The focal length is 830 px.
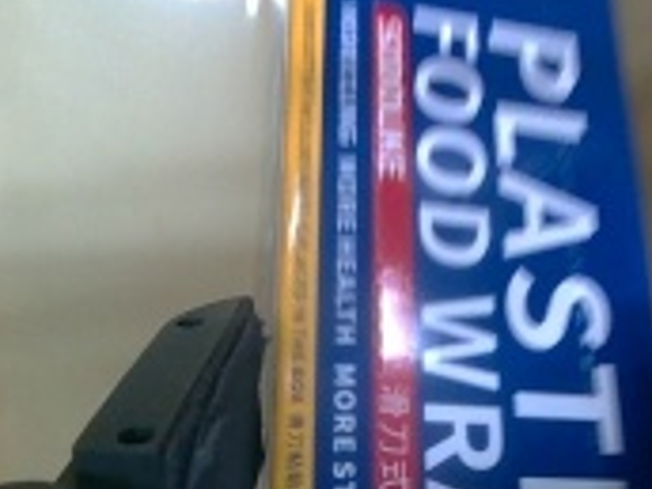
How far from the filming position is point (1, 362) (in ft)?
0.745

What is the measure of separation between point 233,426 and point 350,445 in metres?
0.012

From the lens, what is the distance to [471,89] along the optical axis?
0.327ft

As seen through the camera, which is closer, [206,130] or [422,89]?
[422,89]

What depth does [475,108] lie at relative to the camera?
0.323 ft

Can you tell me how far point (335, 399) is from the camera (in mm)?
85

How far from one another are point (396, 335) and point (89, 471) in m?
0.034

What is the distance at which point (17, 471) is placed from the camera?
23.3 centimetres

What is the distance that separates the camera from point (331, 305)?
0.088 metres

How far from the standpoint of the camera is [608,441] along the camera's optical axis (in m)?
0.088

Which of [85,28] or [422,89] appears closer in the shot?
[422,89]

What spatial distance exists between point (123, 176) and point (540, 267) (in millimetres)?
157

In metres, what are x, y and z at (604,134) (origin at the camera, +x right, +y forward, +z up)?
(0.035, 0.103, 0.014)

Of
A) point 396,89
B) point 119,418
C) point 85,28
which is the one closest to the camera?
point 119,418

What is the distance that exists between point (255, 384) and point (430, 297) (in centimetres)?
2.1

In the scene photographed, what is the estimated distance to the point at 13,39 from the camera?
218mm

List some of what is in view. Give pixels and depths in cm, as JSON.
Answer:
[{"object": "box", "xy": [479, 327], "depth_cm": 8.9}]

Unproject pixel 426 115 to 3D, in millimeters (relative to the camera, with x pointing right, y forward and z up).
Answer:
(12, 97, 15)
